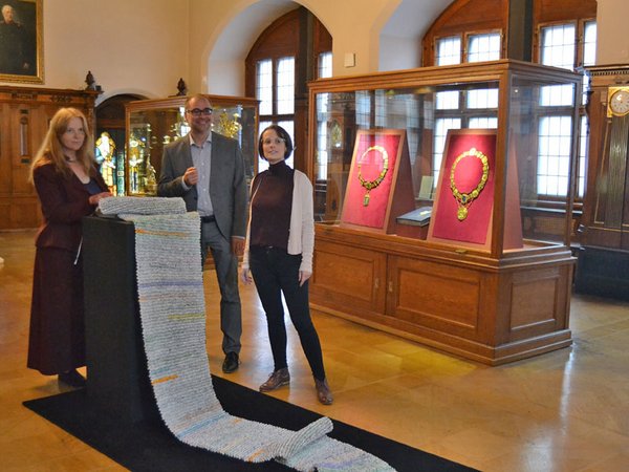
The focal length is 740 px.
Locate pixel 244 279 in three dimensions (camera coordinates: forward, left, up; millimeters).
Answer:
(4309, 406, -253)

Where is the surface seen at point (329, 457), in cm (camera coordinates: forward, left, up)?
(331, -7, -99)

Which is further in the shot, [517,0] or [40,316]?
[517,0]

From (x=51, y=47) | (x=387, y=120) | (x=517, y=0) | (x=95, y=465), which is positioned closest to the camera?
(x=95, y=465)

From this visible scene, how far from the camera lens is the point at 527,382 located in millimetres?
4703

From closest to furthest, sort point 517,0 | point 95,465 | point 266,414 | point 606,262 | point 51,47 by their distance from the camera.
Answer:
1. point 95,465
2. point 266,414
3. point 606,262
4. point 517,0
5. point 51,47

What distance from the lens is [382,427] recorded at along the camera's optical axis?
3859 millimetres

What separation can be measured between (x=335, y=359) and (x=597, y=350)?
199 centimetres

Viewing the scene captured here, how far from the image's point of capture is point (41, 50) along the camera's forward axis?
1248cm

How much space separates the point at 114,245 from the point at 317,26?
30.8ft

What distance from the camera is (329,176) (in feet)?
21.9

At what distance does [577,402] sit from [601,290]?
11.9 ft

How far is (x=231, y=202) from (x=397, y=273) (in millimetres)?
1658

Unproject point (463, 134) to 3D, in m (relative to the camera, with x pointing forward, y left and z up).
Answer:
(5.41, -1.09, 0.74)

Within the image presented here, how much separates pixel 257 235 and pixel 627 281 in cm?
481

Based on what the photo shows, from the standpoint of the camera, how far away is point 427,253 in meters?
5.50

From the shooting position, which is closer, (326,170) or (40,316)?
(40,316)

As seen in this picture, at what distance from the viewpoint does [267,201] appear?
163 inches

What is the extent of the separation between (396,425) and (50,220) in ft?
7.35

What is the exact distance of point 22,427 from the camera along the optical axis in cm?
380

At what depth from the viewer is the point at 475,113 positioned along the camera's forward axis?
532cm

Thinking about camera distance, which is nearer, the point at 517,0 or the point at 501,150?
the point at 501,150

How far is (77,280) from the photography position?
4301 millimetres
